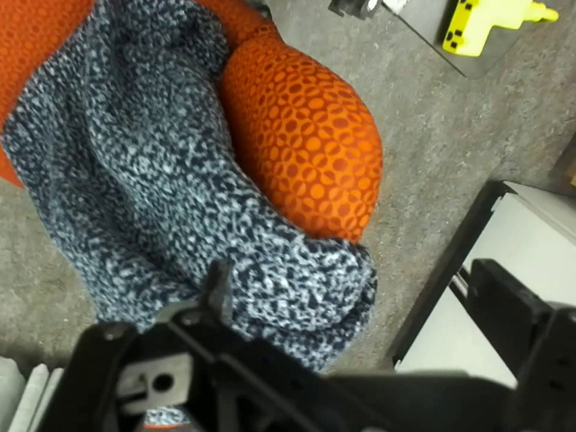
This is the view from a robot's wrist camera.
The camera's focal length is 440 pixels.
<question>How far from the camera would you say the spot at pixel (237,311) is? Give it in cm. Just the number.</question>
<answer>39.8</answer>
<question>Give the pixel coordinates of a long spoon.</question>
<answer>Not visible</answer>
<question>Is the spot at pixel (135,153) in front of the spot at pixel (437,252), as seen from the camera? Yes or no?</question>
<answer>Yes</answer>
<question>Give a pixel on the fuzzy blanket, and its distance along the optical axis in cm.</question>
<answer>(158,138), 45.1 cm</answer>
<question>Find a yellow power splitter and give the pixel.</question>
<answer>(476,24)</answer>
